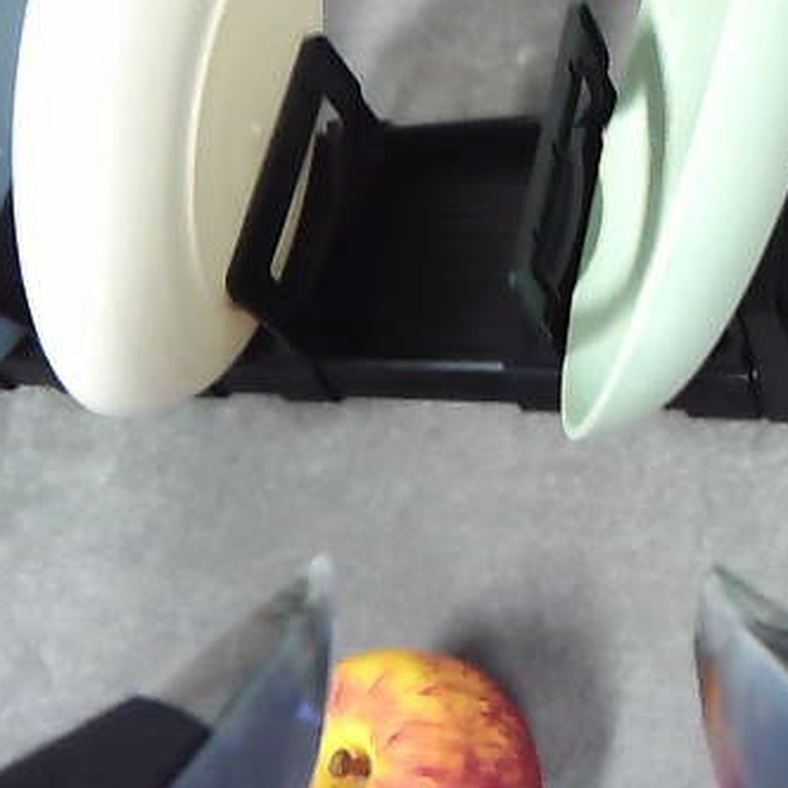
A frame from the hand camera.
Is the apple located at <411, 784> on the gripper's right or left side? left
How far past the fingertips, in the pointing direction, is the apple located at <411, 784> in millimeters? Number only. 98
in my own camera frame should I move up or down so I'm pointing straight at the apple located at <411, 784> down
